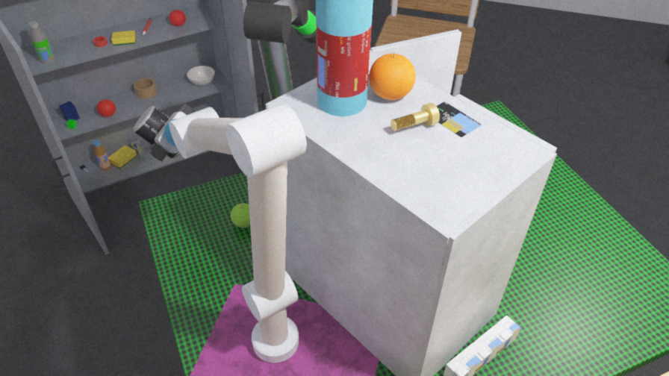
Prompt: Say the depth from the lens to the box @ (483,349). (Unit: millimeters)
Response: approximately 1148 mm

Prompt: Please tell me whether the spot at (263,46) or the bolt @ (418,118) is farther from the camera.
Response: the spot at (263,46)

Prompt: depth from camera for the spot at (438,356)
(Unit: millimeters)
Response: approximately 1101 mm

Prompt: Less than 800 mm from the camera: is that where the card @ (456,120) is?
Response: nope

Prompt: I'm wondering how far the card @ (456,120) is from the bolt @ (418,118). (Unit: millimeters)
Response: approximately 79 mm

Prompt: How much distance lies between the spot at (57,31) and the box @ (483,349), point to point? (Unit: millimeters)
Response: approximately 2064 mm

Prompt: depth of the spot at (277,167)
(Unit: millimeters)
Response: approximately 763 mm

